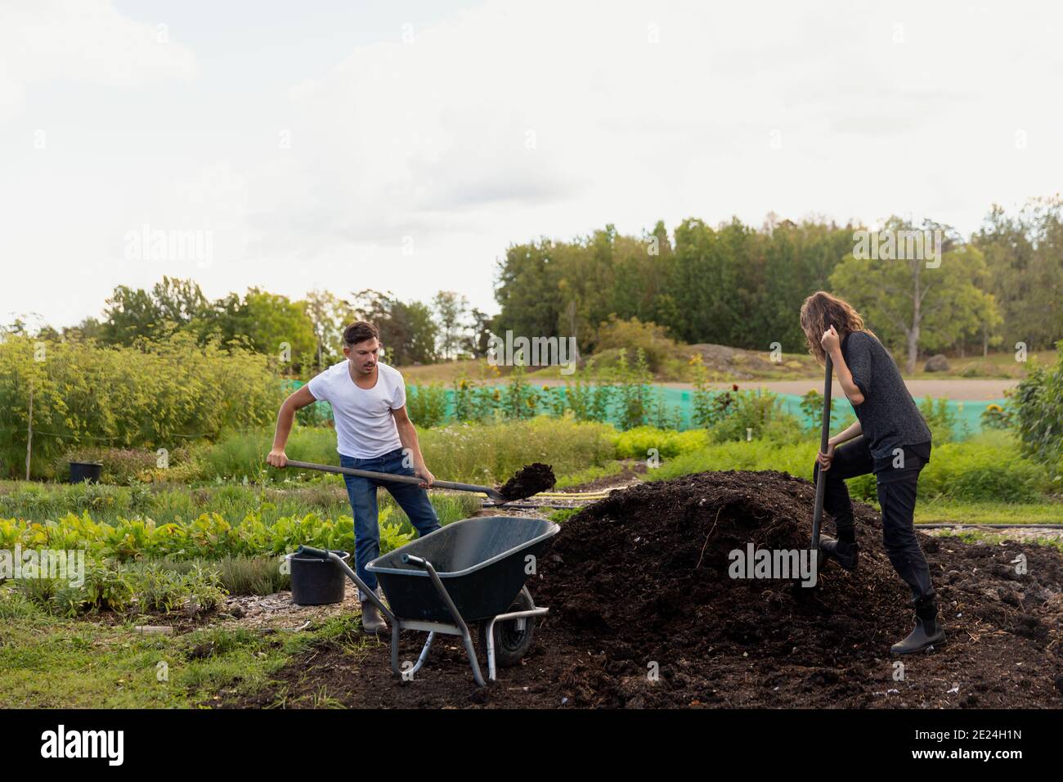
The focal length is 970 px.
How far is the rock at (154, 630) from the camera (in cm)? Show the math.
Edge pixels: (134, 629), (174, 630)
Real size ~ 19.8 cm
Size in pixels = sqrt((174 - 134)**2 + (630 - 629)**2) = 40 px
Distance from the camera = focal length * real size / size in pixels = 970 * 19.8 / 40 = 480.1 cm
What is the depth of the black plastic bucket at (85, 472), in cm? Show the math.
Edge pixels: (69, 472), (101, 472)
Real size ~ 33.7 cm
Size in pixels = 101 - 69 = 32 px
Distance from the camera = focal length * real size / size in pixels = 970 * 33.7 / 32 = 1021.5 cm
